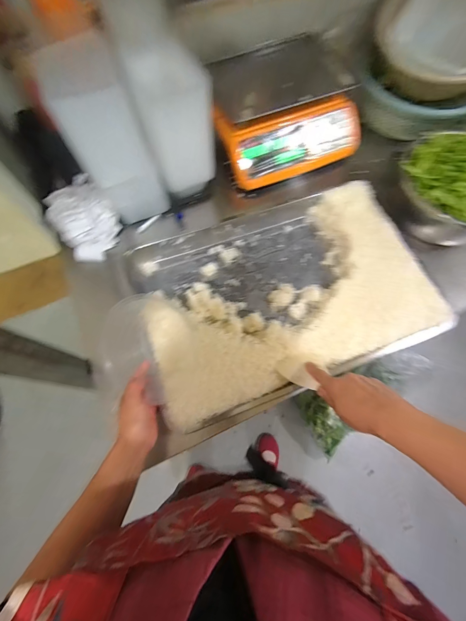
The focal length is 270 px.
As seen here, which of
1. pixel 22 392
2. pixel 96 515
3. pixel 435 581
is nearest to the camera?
pixel 96 515

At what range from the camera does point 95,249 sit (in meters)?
0.620

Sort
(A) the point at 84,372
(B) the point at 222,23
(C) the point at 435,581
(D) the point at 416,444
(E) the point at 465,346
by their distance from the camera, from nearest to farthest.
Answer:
(D) the point at 416,444
(A) the point at 84,372
(B) the point at 222,23
(C) the point at 435,581
(E) the point at 465,346

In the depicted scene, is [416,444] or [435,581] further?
[435,581]

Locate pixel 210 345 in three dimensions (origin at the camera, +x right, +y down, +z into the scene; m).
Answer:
(-0.042, 0.064, 0.498)

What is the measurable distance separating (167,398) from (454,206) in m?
0.666

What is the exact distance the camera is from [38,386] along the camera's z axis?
53.65 inches

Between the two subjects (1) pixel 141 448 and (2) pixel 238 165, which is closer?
(1) pixel 141 448

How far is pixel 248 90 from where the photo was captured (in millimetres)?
788

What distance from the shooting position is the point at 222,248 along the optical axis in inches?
24.88

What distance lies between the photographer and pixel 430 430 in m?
0.287

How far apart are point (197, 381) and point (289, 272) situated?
32.1cm

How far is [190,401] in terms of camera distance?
18.52 inches

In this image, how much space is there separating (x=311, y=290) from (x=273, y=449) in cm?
90.8

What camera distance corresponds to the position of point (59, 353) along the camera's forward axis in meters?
0.434

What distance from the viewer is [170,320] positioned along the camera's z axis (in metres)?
0.506

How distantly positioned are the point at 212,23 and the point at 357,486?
1679 mm

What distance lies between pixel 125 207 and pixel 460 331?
181.0cm

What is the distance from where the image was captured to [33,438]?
4.539ft

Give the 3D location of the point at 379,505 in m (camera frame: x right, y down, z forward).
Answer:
(0.626, 0.832, 1.152)

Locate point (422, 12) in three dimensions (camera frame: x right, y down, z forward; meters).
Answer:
(0.475, -0.746, 0.677)

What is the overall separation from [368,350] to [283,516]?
1.224 ft

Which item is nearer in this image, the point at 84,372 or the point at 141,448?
the point at 141,448
